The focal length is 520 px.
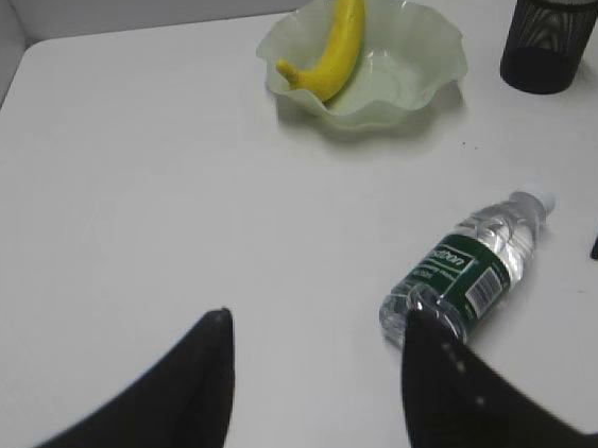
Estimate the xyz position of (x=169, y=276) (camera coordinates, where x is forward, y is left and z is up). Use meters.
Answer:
(0.432, 0.106, -0.043)

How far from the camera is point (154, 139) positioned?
1.773ft

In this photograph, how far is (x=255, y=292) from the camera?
41.8 centimetres

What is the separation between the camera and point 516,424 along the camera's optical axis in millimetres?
75

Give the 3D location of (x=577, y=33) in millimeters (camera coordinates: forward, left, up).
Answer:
(496, -267, 183)

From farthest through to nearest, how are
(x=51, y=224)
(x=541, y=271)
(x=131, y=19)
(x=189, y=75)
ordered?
(x=131, y=19) > (x=189, y=75) > (x=51, y=224) > (x=541, y=271)

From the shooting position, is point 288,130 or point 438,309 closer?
point 438,309

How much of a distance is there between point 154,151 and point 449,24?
0.335m

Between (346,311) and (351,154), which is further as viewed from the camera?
(351,154)

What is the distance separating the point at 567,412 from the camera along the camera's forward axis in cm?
34.7

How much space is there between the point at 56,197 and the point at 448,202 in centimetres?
36.2

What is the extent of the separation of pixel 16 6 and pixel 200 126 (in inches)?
12.05

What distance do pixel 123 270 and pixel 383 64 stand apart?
366mm

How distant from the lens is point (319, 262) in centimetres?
43.2

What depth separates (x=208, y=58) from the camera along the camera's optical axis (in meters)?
0.628

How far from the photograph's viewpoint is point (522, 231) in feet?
1.286

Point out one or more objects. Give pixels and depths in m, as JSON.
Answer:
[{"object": "bottle", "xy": [475, 269], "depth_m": 0.353}]

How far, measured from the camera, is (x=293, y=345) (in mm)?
387
